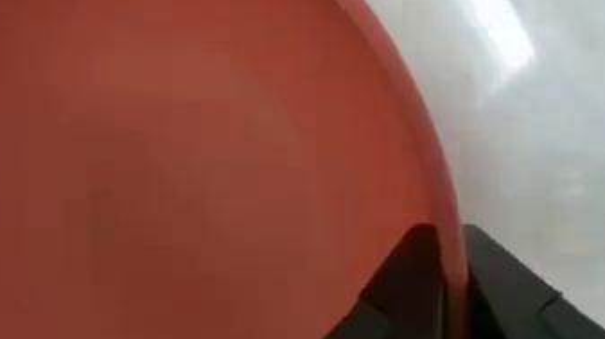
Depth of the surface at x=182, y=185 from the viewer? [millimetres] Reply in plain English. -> Depth: 141 millimetres.
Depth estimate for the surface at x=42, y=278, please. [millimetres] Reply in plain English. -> About 149 millimetres from the camera.
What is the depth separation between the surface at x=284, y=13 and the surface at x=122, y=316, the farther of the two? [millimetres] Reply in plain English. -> The surface at x=122, y=316 is farther by 27 millimetres.
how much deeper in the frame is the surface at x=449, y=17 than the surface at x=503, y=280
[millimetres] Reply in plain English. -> Just about 72 millimetres.
